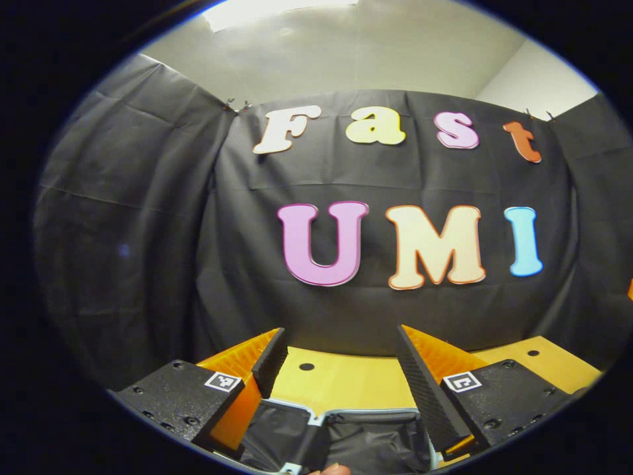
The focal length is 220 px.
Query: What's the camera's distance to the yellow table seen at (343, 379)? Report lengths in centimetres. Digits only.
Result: 49.9
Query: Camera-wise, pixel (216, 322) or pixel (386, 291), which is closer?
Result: pixel (386, 291)
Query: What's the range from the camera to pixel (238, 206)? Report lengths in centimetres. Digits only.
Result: 76.5
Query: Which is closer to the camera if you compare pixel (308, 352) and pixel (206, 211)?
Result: pixel (308, 352)
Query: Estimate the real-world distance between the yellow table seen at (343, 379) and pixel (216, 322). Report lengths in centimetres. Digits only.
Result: 56.5
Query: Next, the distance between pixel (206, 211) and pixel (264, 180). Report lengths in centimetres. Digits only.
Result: 29.1
